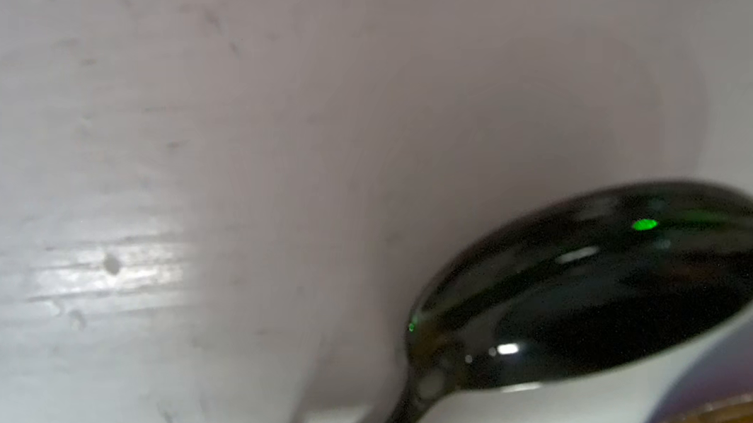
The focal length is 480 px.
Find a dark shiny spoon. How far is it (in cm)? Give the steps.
Location: (627, 268)
Opposite edges: (472, 245), (544, 381)
Size in pixels = sqrt((544 - 472)**2 + (381 - 245)**2) = 154 px
True size ~ 2.3 cm
Distance from the camera = focal length * true size / size in pixels = 480 * 2.3 / 154 = 7.2 cm
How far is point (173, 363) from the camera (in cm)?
7.2
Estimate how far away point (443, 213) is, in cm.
6.4
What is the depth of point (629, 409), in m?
0.084
